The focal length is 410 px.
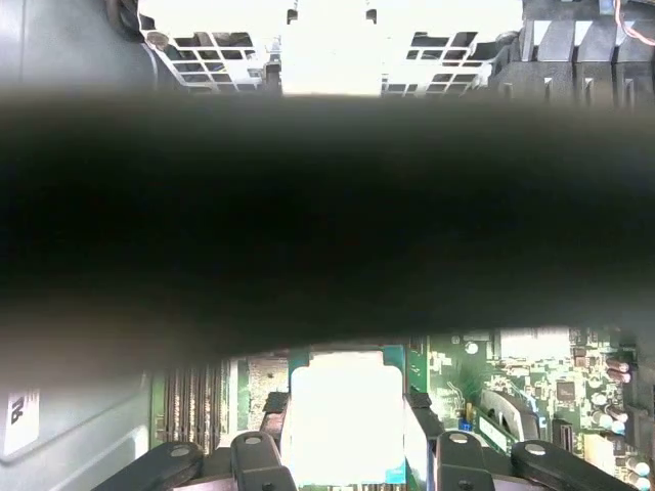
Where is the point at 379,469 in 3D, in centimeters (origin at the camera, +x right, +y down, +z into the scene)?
(2.7, 11.1, 20.4)

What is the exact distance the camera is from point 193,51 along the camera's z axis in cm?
22.4

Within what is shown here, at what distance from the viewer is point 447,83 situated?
0.260 meters

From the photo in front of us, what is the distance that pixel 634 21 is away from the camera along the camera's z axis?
0.647ft

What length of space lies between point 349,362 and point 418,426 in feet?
0.162

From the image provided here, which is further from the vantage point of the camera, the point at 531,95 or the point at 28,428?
the point at 531,95

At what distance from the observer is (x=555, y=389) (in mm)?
262

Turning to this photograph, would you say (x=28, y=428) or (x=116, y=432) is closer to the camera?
(x=28, y=428)

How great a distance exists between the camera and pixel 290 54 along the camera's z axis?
0.197 m

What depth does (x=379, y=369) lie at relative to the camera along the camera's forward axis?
20.5 centimetres

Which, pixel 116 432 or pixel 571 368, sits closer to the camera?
pixel 116 432

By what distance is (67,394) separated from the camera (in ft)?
0.608

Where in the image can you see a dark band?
[329,216]

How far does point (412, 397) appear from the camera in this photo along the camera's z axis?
202 millimetres

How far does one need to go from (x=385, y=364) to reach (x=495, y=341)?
0.097 m

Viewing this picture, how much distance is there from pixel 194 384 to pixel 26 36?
0.205 metres

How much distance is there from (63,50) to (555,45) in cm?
23.0

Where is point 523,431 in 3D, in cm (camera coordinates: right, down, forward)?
(9.6, 8.8, 19.5)
